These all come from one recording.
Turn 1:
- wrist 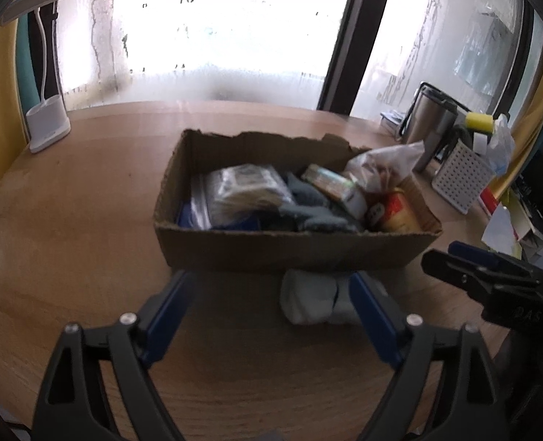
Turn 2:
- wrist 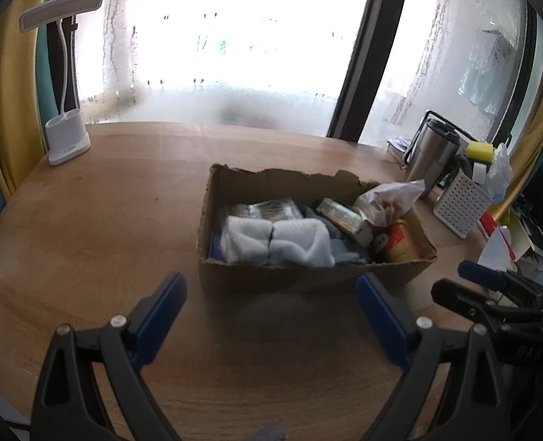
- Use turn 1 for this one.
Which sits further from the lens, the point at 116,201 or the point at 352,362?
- The point at 116,201.
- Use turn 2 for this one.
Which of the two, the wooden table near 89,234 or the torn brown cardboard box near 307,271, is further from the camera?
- The wooden table.
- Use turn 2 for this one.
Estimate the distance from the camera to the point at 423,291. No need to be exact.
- 10in.
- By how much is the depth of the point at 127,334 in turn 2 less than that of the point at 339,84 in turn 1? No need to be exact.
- 15in.
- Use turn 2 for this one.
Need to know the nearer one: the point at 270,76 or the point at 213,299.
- The point at 213,299.
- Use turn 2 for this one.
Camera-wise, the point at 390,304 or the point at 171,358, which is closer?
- The point at 390,304.
